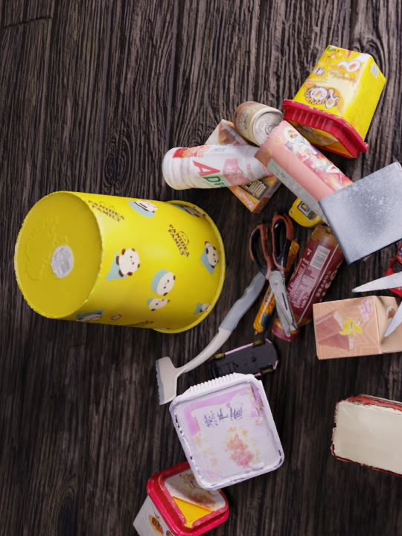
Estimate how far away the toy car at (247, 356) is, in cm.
107.1
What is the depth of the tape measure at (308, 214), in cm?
102.8
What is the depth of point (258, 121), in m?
1.006
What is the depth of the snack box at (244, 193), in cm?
110.1
